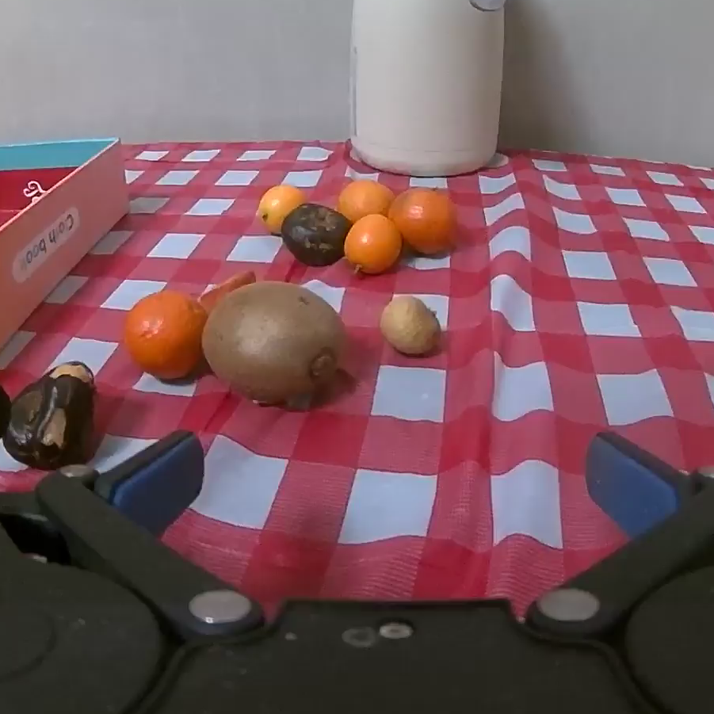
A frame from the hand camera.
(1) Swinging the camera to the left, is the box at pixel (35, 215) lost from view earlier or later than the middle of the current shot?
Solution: later
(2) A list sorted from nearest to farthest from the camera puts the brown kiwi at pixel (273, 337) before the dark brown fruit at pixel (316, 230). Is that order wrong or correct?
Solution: correct
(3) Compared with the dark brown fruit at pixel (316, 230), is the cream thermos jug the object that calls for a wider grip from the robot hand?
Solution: yes
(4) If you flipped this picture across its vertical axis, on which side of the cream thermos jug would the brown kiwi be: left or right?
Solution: right
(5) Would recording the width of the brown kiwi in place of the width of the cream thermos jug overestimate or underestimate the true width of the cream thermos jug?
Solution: underestimate
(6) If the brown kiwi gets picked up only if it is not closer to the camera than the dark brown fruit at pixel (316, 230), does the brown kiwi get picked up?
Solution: no
